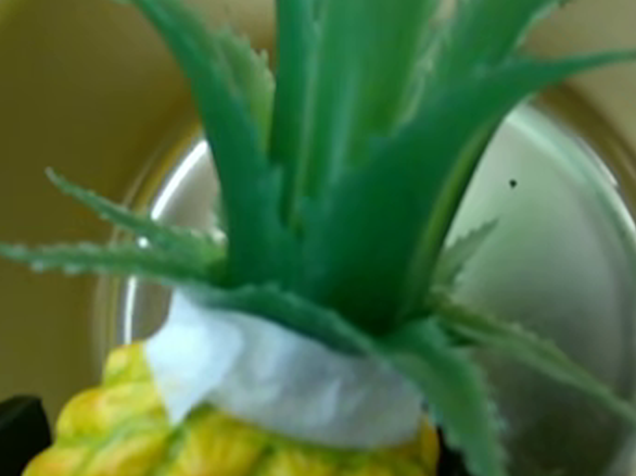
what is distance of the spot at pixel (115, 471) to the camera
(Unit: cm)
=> 7.9 centimeters
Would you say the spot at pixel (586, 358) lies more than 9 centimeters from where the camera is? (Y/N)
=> Y
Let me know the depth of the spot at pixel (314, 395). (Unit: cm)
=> 8.2 centimeters
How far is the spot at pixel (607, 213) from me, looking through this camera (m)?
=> 0.147 meters
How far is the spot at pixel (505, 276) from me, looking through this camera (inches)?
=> 6.0 inches
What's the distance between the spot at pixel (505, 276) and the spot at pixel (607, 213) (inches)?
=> 1.0 inches
